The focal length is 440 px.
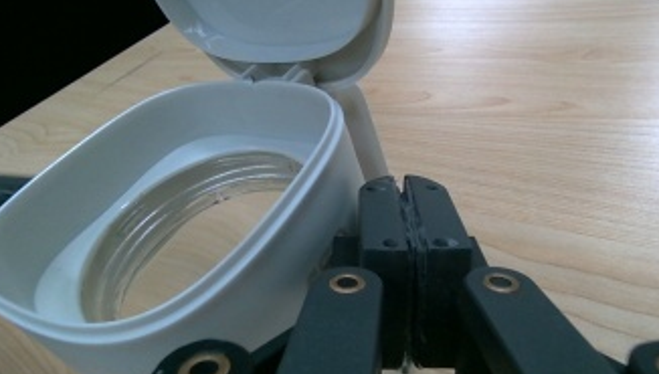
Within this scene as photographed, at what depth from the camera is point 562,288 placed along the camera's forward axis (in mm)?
158

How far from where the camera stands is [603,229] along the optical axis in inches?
6.71

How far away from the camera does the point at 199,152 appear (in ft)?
0.499

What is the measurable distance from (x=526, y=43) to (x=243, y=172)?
0.789ft

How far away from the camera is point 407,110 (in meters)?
0.276

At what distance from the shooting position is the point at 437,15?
37.3 cm

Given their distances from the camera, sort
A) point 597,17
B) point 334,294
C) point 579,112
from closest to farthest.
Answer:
point 334,294 → point 579,112 → point 597,17

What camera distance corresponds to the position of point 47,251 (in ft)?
0.359

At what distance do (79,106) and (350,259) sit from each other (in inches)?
17.41

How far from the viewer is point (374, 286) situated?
7.0 centimetres

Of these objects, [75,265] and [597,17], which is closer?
[75,265]

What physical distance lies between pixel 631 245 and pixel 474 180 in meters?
0.073

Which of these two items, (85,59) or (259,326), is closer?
(259,326)

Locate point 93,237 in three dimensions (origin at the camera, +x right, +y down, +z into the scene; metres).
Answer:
(-0.063, 0.014, 0.123)

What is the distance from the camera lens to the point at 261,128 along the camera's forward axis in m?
0.149

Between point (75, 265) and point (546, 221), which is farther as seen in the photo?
point (546, 221)

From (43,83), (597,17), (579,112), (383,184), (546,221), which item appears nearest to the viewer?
(383,184)

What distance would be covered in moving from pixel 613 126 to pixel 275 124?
0.578 feet

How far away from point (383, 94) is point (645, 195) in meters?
0.172

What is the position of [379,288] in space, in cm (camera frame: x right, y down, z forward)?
(0.8, 1.6, 6.9)

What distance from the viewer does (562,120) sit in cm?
22.7

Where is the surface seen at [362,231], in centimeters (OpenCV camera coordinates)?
(0.7, 0.9, 8.4)

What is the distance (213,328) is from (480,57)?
0.278 meters
